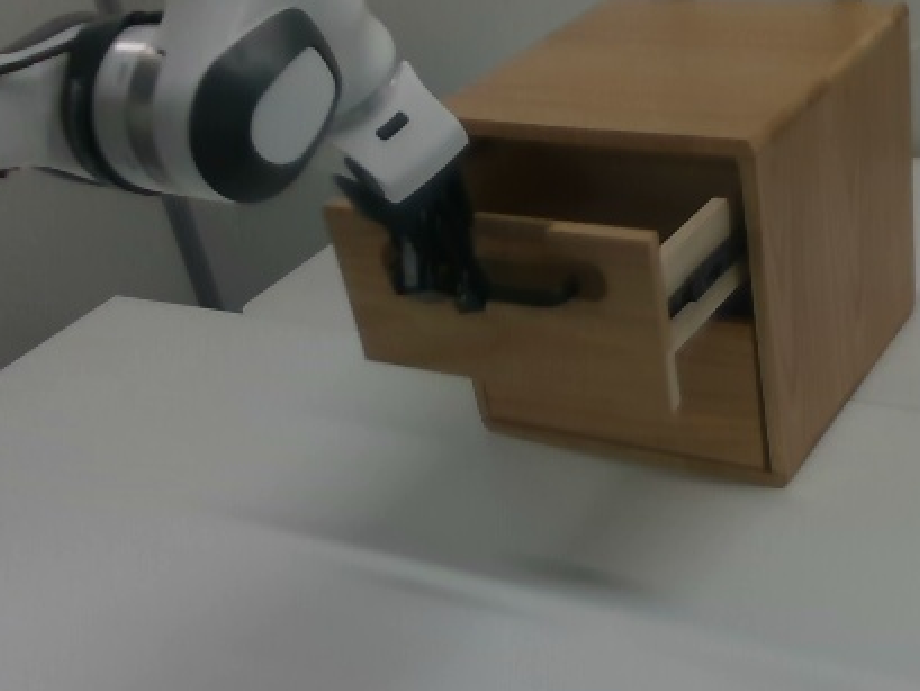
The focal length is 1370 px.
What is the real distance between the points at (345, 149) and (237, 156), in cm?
10.2
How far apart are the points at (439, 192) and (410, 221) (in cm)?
2.8
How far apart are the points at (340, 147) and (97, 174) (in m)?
0.140
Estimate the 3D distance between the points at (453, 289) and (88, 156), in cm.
26.8
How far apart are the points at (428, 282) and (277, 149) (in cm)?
19.0
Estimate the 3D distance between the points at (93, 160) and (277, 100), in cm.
12.2
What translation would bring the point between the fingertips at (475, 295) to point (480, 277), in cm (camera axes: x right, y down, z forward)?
0.4, -1.3, -0.4
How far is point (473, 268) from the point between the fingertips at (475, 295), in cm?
2.3
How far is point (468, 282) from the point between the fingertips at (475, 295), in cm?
3.8
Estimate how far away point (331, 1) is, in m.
0.785
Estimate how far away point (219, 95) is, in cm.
72.9
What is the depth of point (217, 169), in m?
0.744
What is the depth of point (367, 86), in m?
0.830
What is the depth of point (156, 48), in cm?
74.7
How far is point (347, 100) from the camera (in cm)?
82.7
